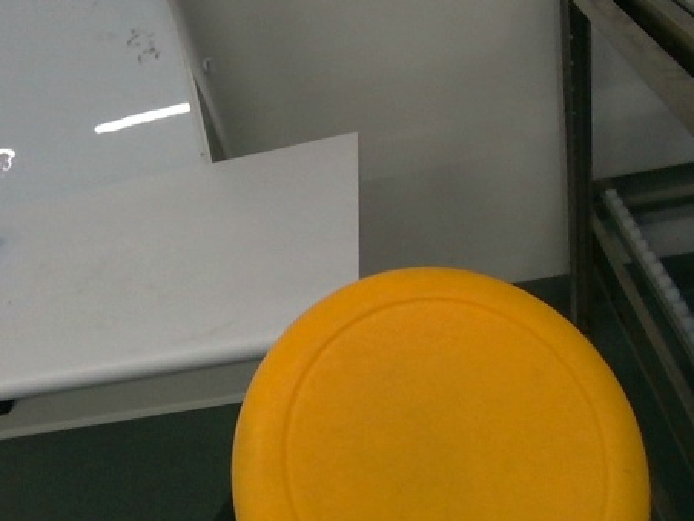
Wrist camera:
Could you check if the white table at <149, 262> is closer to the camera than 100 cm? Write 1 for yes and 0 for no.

1

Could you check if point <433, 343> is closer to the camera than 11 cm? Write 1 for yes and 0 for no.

1

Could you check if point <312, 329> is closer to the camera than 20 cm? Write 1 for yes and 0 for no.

1

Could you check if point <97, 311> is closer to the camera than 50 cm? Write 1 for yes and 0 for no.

0

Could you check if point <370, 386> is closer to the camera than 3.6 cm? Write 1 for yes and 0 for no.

0

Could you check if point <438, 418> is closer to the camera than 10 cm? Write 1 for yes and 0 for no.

1

